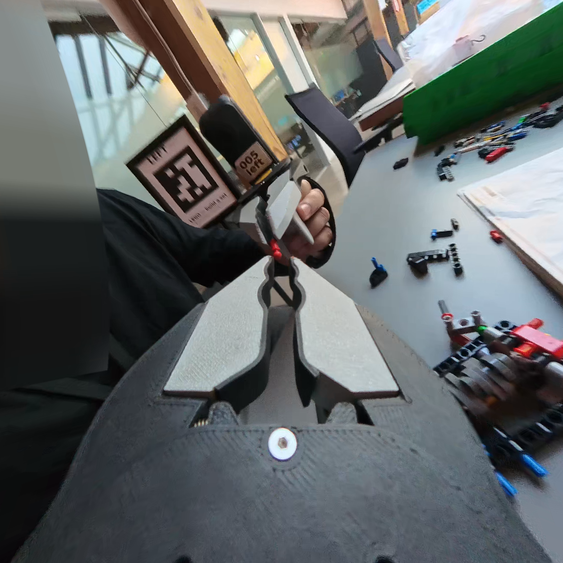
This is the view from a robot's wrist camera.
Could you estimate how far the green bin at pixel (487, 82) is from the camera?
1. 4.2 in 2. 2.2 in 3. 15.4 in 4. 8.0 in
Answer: 3
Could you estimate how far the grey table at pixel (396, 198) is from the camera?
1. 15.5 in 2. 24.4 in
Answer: 1
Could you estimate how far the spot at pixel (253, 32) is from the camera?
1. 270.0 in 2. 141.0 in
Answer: 2
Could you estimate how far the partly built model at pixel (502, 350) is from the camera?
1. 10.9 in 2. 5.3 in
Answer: 2
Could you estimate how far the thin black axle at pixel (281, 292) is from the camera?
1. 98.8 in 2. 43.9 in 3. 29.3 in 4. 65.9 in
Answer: 2
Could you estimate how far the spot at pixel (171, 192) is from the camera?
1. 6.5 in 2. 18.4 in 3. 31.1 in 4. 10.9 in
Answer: 3
